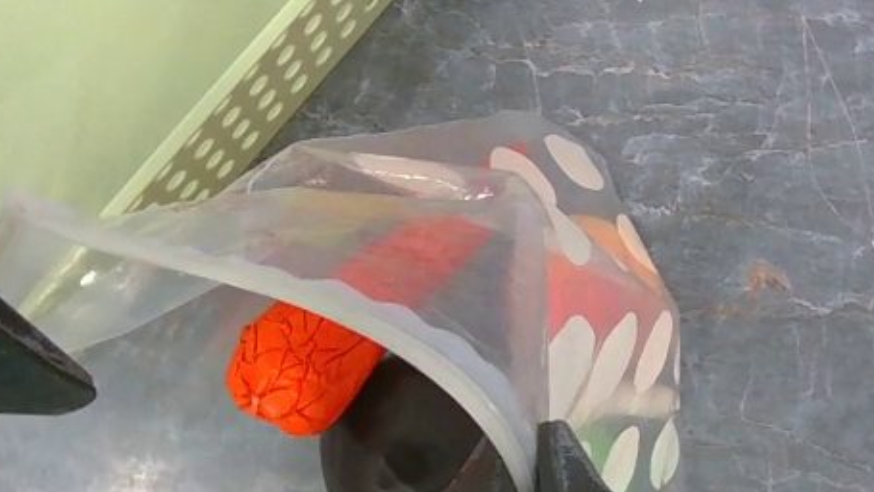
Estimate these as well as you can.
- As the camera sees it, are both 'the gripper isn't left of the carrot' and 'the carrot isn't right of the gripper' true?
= yes
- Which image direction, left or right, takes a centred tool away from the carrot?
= right
